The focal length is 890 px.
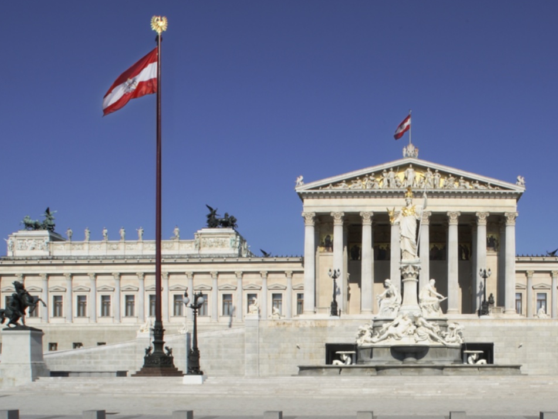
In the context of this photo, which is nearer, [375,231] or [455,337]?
[455,337]

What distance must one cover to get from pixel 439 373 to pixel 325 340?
66.7 feet

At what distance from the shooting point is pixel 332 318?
190 ft

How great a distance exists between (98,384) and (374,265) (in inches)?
1745

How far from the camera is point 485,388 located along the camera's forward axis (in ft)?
102

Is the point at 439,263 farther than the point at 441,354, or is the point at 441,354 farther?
the point at 439,263

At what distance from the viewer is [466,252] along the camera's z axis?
76207 mm

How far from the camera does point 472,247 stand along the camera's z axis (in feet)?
243

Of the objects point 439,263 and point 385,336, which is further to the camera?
point 439,263

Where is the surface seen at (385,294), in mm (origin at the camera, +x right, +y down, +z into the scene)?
(5294, 4259, 44083)

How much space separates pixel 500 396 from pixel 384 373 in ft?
22.4

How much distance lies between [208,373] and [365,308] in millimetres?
17836

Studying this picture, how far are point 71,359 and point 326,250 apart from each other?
27.7m

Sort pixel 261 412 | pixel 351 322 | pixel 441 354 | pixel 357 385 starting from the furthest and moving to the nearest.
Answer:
pixel 351 322, pixel 441 354, pixel 357 385, pixel 261 412

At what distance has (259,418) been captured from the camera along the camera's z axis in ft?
77.9

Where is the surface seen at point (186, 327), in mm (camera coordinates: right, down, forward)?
(-5559, 7189, 55852)

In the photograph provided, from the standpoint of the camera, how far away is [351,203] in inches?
2783

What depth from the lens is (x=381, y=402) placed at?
2896cm

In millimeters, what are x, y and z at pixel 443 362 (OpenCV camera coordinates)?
(7243, 6746, 38595)

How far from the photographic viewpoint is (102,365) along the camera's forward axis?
53.6 m

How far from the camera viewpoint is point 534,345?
5326 centimetres

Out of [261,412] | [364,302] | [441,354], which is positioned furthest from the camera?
[364,302]

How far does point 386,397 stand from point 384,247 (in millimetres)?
46488
